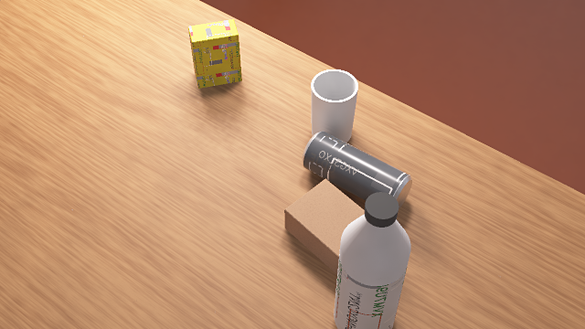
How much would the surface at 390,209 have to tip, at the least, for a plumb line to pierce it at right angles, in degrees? 1°
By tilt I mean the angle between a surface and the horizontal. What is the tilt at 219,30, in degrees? 0°
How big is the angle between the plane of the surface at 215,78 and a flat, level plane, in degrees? 90°
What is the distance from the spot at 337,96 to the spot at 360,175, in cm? 14.0 centimetres
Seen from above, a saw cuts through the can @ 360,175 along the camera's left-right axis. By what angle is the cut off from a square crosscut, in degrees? 55°
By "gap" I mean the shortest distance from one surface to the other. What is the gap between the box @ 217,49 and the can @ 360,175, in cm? 17.3 centimetres
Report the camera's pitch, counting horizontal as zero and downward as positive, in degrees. 51°
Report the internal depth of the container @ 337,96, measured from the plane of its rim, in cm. 8.6 centimetres
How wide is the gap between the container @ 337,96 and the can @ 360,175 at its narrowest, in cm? 0.6 centimetres
